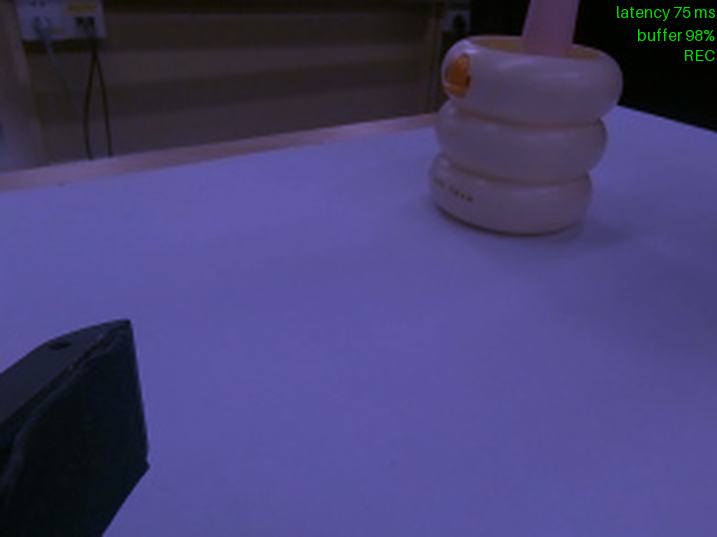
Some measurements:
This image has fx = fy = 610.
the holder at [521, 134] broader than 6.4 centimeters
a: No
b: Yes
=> b
